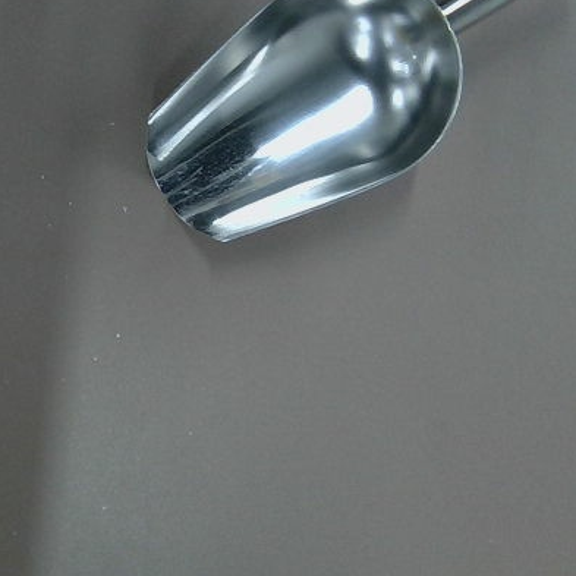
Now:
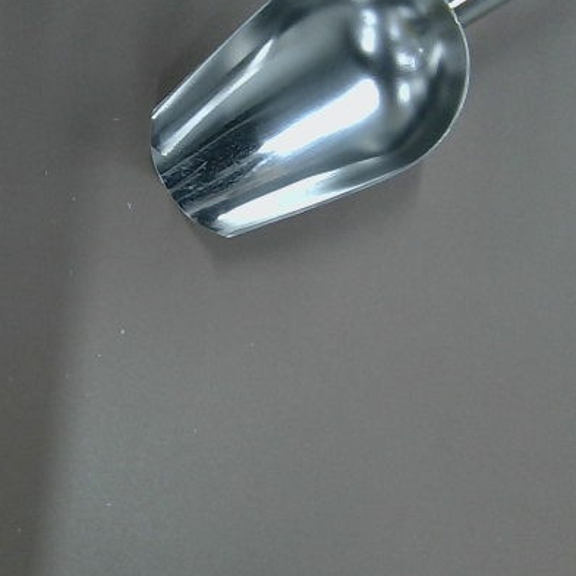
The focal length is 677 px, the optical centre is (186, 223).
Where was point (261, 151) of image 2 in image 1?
[256, 156]
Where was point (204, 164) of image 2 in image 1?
[200, 169]
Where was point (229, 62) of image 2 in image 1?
[225, 67]
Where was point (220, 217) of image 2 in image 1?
[215, 222]
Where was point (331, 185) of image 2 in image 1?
[326, 190]
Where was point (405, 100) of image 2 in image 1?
[398, 106]
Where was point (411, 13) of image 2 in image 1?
[404, 20]
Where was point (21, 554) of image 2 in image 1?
[16, 557]
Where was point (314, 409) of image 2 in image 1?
[308, 412]
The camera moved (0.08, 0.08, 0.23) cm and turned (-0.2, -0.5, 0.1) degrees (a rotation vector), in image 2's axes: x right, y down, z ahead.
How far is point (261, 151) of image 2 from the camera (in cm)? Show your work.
Match in image 1: (256, 156)
Lens distortion: small
Without the rotation = (256, 156) rotated by (0.2, 0.5, -0.1) degrees = (262, 153)
Disparity in y = 153 - 151 = 2 px, too small to triangulate
Depth ≈ 31.8 cm
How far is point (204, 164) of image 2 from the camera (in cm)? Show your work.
Match in image 1: (200, 169)
Lens distortion: small
Without the rotation = (200, 169) rotated by (0.2, 0.5, -0.1) degrees = (206, 167)
Disparity in y = 167 - 164 = 3 px, too small to triangulate
Depth ≈ 32.3 cm
